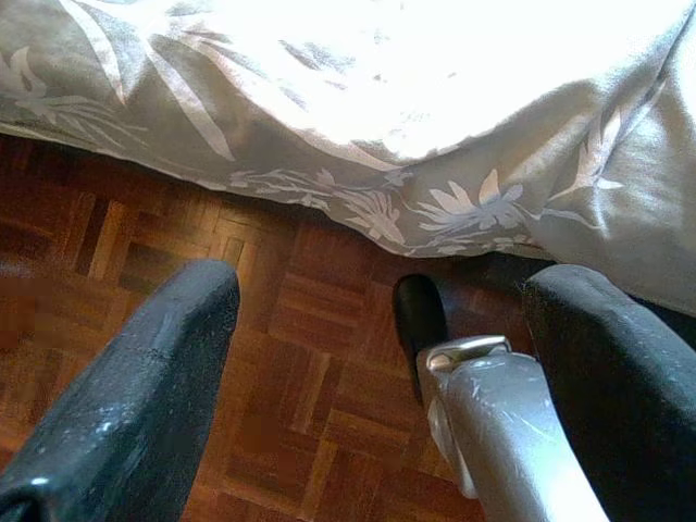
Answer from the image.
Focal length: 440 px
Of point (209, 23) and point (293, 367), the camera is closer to point (209, 23).
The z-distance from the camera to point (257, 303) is 69 cm.
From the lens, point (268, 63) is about 25 cm away.
